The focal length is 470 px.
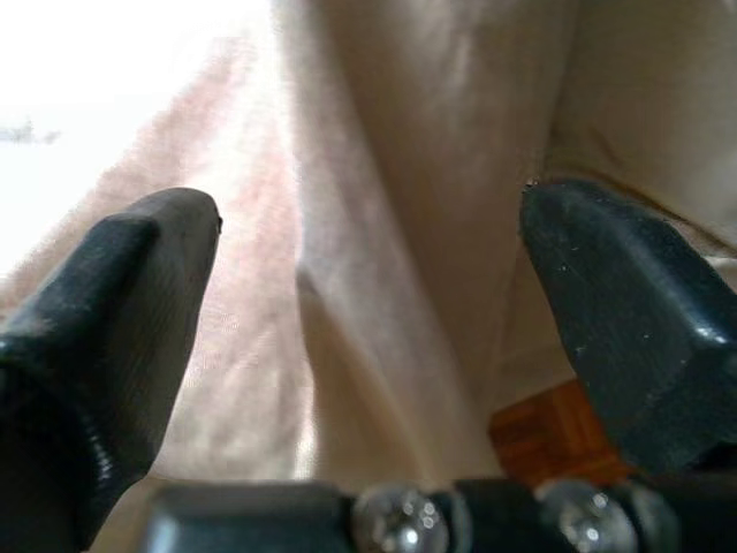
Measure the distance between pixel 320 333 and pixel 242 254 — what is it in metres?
0.03

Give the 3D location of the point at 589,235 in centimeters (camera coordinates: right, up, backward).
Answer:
(3.4, 0.6, -7.1)

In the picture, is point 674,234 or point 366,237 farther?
point 366,237

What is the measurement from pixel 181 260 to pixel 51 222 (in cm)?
7.4

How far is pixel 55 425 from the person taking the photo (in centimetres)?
5.4

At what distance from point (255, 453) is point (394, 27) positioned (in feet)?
0.40

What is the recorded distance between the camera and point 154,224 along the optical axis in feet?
0.23

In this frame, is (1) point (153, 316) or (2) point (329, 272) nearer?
(1) point (153, 316)

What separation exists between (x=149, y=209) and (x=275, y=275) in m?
0.05

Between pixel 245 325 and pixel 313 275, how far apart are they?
2.8 cm

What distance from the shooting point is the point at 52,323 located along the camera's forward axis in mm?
54

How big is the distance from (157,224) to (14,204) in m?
0.09

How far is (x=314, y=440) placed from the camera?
0.12 m

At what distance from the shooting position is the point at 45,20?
137 millimetres

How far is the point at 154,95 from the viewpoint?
0.12 meters

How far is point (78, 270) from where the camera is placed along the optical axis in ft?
0.20

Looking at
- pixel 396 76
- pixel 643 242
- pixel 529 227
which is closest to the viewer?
pixel 643 242

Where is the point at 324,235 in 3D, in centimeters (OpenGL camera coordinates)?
(-1.0, 0.8, -10.9)

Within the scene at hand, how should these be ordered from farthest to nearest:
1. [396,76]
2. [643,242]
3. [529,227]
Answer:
[396,76] → [529,227] → [643,242]

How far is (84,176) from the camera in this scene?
0.12 m

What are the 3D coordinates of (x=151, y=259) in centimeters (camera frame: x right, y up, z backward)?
(-3.1, 0.2, -6.6)

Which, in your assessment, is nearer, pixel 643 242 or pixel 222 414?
pixel 643 242

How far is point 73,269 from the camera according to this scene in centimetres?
6.1
